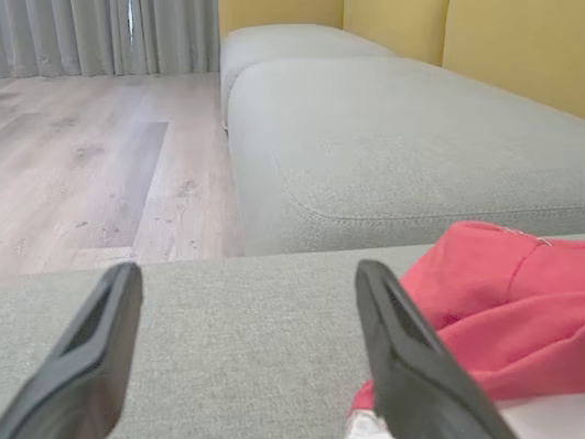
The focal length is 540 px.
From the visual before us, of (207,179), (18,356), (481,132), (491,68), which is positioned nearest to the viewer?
(18,356)

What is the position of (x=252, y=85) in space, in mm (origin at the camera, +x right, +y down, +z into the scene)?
(-94, -312, 1262)

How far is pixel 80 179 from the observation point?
1.629 meters

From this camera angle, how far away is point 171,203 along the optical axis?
1.468 m

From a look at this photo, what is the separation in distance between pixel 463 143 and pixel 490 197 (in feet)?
0.416

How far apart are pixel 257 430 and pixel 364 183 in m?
0.425

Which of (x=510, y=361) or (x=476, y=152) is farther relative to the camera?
(x=476, y=152)

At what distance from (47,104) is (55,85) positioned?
522 mm

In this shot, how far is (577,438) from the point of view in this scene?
0.178 m

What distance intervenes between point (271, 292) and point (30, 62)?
3.551 meters

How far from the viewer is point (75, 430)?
0.065 meters

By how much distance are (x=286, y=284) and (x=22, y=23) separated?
11.628 feet

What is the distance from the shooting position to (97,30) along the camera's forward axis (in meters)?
3.319

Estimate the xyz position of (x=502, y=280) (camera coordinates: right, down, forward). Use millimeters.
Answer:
(80, 24, 213)

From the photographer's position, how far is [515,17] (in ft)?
4.067

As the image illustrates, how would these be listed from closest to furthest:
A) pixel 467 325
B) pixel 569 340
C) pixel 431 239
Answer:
1. pixel 569 340
2. pixel 467 325
3. pixel 431 239

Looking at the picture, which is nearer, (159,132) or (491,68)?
(491,68)

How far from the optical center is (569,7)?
3.452 ft

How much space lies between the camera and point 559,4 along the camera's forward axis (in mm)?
1078

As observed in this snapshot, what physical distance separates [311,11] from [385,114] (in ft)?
6.455

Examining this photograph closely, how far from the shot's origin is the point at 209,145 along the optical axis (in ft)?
6.478

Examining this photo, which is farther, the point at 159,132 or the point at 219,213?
the point at 159,132

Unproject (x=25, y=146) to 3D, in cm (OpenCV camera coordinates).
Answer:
(-100.8, -27.9, 196.4)
